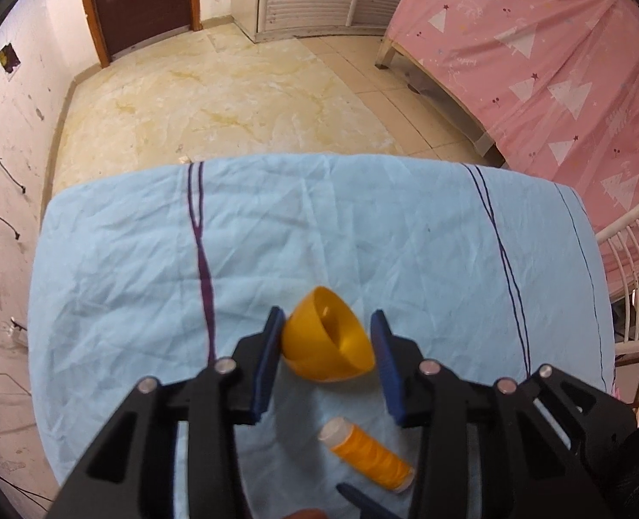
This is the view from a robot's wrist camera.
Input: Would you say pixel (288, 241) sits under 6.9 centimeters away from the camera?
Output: No
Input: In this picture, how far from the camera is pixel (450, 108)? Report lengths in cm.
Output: About 130 centimeters.
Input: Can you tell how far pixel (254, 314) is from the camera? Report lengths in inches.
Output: Approximately 5 inches.
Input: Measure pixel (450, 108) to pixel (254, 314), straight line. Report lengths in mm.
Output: It comes to 1727 millimeters.
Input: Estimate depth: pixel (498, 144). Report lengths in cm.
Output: The camera is 100 centimeters from pixel (498, 144).
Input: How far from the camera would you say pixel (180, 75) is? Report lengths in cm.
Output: Close to 117 centimeters.
